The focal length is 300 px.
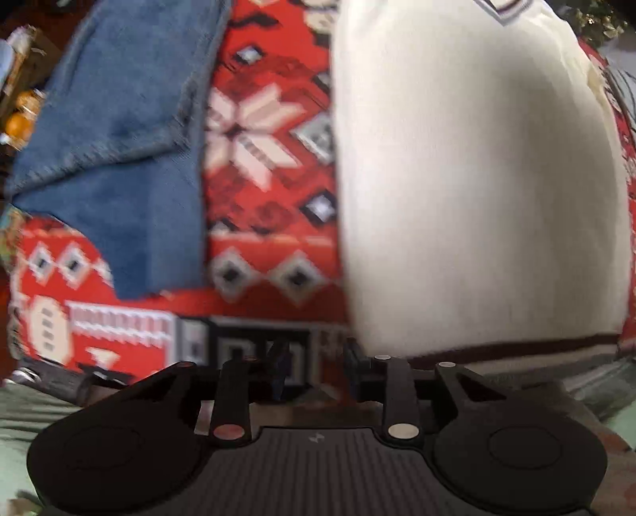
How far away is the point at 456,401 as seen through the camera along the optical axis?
7.2 centimetres

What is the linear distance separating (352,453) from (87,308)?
22.4 centimetres

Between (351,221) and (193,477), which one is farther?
(351,221)

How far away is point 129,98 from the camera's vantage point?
146 mm

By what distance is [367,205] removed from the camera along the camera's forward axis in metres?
0.19

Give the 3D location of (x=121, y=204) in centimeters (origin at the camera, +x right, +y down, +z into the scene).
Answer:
(-13.2, -5.0, 16.2)

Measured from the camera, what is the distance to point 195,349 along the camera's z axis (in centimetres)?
19.0

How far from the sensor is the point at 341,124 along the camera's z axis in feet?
0.63

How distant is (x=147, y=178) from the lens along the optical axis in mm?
165

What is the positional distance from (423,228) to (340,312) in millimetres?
83

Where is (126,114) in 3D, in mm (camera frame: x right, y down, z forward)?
(-131, -112, 147)

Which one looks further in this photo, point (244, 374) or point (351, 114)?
point (351, 114)

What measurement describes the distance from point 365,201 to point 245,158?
0.09 metres

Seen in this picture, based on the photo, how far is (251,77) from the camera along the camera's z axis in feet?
0.61

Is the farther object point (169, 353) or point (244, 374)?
point (169, 353)

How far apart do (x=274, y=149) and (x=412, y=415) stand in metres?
0.18

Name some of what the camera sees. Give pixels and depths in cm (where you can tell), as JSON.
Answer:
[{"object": "white sweater", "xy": [477, 191]}, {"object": "red patterned cloth", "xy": [270, 191], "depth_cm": 19.3}]

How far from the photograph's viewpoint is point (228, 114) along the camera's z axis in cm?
18.7
